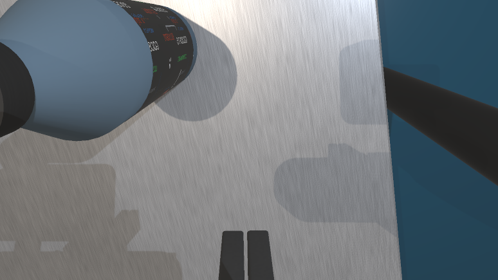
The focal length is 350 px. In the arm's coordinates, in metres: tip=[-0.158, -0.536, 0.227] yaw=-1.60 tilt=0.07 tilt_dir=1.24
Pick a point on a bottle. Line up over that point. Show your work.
Bottle: at (71, 65)
Going straight down, the gripper lands at: (258, 99)
Gap right in the image ≈ -0.060 m
Gap up in the image ≈ 0.044 m
Image right, in the arm's axes = (cos(yaw), sin(yaw)) = (cos(-1.60), sin(-1.60)) = (-0.029, -1.000)
Image up, in the arm's axes = (-sin(yaw), cos(yaw)) = (1.000, -0.029)
Move = gap right × image right + gap up × image up = -0.060 × (-0.029, -1.000) + 0.044 × (1.000, -0.029) = (0.046, 0.059) m
Goal = tip + move = (-0.158, -0.536) + (0.046, 0.059) = (-0.112, -0.477) m
Length of the move = √(0.046² + 0.059²) = 0.075 m
Lined up already (within 0.02 m)? 0.075 ≥ 0.02, so no
